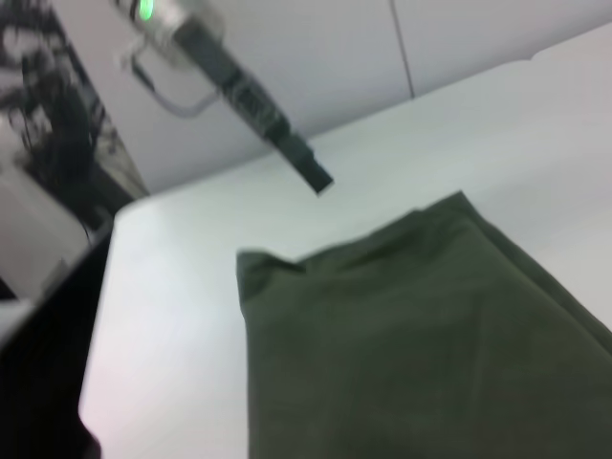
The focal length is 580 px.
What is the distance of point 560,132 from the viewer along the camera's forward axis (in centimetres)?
58.1

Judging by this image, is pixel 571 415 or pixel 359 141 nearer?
pixel 571 415

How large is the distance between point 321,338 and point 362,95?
46.8cm

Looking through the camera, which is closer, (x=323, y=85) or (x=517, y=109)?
(x=517, y=109)

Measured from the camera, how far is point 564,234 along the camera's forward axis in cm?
44.2

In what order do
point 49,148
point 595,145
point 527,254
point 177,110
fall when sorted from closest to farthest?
1. point 527,254
2. point 595,145
3. point 177,110
4. point 49,148

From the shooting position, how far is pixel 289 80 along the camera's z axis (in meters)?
0.764

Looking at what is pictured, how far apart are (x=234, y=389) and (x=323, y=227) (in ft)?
0.677

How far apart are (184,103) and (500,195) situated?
1.394 ft

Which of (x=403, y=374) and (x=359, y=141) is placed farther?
(x=359, y=141)

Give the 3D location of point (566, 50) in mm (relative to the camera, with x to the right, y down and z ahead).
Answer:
(332, -238, 764)

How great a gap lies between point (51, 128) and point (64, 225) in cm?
28.0

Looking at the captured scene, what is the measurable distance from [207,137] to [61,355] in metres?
0.328

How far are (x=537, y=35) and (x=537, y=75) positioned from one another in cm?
10.8

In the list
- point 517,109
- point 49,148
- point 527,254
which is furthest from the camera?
point 49,148

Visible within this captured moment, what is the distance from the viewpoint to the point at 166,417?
40.2cm

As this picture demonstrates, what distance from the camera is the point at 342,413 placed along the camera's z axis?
0.345 meters

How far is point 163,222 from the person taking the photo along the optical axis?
0.688 m

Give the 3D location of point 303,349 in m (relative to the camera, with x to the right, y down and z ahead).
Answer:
(-0.006, 0.082, 0.405)

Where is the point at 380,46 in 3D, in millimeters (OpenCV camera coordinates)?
(90, -244, 766)

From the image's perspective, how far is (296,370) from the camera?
390 mm

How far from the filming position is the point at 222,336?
0.462 m

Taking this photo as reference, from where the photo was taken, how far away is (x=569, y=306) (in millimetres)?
373
